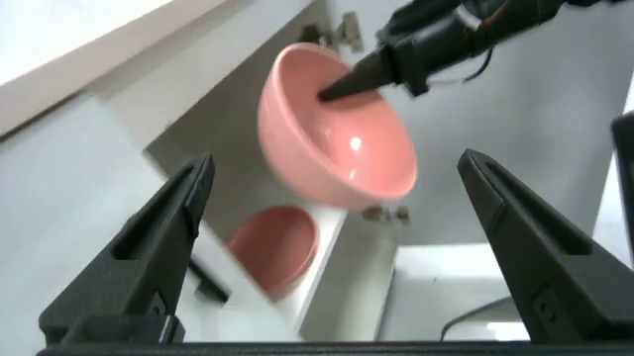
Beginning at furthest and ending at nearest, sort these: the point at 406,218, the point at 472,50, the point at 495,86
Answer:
the point at 406,218
the point at 495,86
the point at 472,50

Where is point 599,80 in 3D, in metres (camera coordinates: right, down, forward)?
(0.413, -0.149, 0.468)

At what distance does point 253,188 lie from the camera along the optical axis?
2.283ft

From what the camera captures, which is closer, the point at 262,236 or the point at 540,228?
the point at 540,228

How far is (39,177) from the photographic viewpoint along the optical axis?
19.7cm

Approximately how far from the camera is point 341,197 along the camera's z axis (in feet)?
0.84

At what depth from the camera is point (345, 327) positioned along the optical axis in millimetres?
697

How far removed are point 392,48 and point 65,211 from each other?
0.923 feet

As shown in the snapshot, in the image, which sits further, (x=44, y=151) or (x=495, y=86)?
(x=495, y=86)

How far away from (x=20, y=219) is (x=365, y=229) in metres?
0.71

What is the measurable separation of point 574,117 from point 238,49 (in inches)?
20.54

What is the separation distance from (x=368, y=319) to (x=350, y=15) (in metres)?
0.59

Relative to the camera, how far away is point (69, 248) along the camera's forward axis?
0.692ft

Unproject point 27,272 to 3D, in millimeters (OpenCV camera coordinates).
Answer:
(-171, 53, 192)

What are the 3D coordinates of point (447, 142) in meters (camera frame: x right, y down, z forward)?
(0.243, -0.074, 0.599)

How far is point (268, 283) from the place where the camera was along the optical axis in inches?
18.88

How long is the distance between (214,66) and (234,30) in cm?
5.1

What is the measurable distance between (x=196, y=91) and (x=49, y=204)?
0.15 meters

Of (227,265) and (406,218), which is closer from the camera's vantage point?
(227,265)

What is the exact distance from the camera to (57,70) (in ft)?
0.61

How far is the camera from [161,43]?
263 millimetres

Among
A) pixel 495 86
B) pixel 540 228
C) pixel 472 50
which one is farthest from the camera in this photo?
pixel 495 86

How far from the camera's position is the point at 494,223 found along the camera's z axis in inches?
4.37
